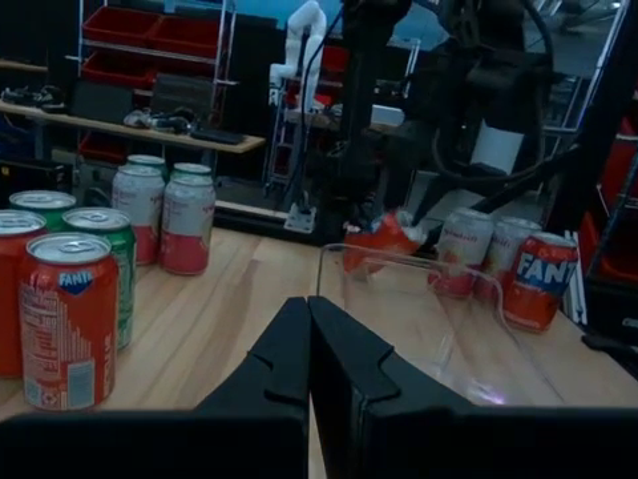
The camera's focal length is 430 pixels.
If this shot were printed on clear film and looked at from the front, would the green can at (104, 221) appear on the left or right of the red soda can at (546, 257)? Left.
Scanning the image column by column from right to left, which do you reach first, the red soda can at (546, 257) or the green can at (104, 221)? The red soda can.
